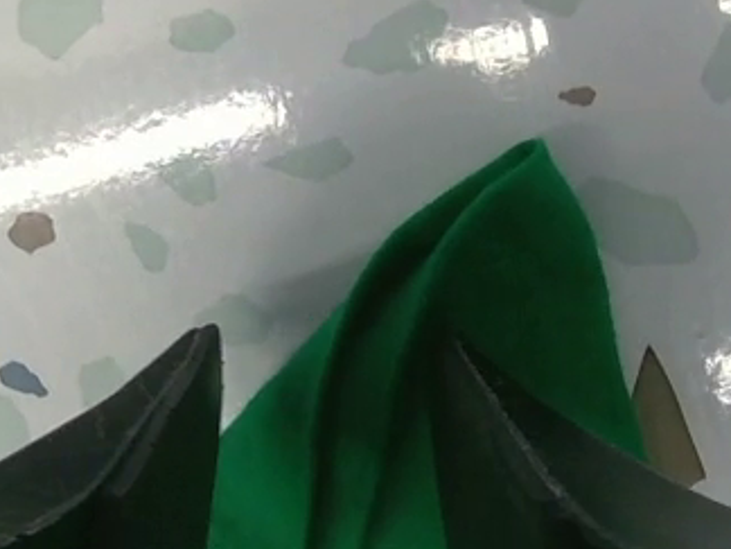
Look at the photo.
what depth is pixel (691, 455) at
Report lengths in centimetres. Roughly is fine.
~15 centimetres.
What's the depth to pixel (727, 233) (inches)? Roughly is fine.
~5 inches.
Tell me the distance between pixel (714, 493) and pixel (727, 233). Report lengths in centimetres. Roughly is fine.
~4 centimetres.
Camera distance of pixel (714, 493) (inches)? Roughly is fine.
~6 inches.
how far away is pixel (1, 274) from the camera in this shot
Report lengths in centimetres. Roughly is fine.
~17 centimetres.
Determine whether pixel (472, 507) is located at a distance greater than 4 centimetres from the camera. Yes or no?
Yes.
